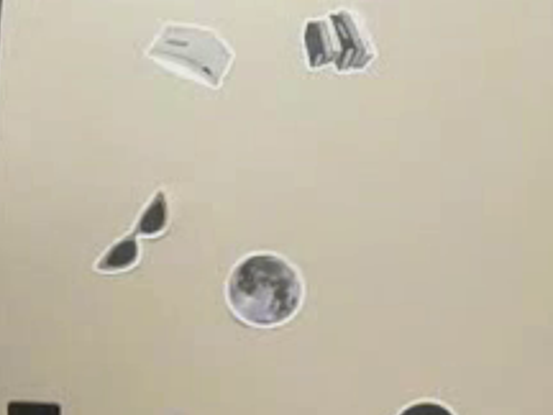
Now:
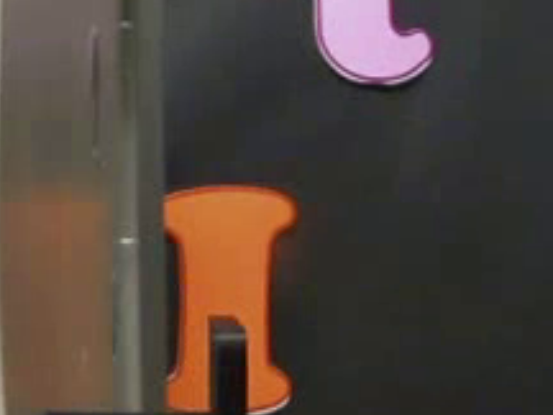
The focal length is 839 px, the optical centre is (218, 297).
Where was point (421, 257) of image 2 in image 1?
out of view
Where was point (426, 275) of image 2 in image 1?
out of view
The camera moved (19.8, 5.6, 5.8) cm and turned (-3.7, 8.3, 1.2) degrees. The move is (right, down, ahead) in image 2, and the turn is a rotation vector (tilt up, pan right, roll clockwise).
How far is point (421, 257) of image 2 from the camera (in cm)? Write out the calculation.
Match in image 1: out of view, so can't triangulate
Depth by eye ≈ 102.3 cm
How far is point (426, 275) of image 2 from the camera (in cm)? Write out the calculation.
Match in image 1: out of view, so can't triangulate
Depth by eye ≈ 102.4 cm
